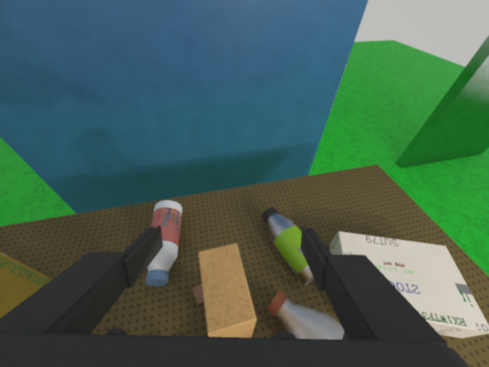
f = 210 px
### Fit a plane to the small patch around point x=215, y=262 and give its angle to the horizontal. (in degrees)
0

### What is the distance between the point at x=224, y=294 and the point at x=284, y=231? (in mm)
212

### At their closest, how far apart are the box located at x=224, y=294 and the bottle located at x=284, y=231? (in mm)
94

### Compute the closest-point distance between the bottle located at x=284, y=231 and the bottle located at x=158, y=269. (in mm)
145

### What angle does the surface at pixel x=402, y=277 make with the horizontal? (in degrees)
0

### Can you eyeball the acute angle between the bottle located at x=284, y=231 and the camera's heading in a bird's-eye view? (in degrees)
31

